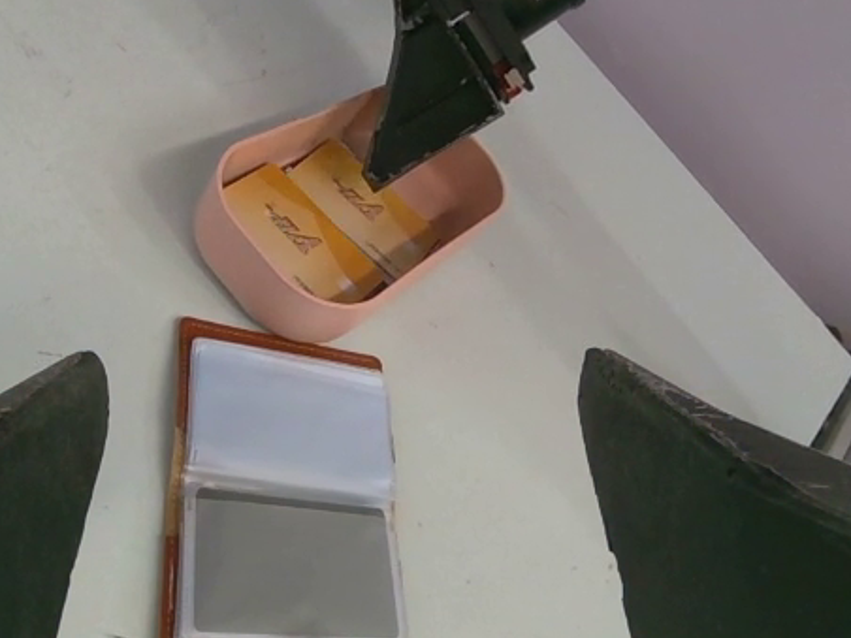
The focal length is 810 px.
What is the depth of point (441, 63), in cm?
39.7
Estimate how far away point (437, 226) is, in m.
0.473
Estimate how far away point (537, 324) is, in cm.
48.8
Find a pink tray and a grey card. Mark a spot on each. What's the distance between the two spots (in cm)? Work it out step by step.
Pink tray: pixel (449, 189), depth ≈ 48.2 cm
Grey card: pixel (294, 571), depth ≈ 31.4 cm
Offset in the image plane ≈ 18.4 cm
Depth offset = 48.2 − 31.4 = 16.8 cm
Total distance = √(offset in the image plane² + depth offset²) = √(18.4² + 16.8²) = 24.9 cm
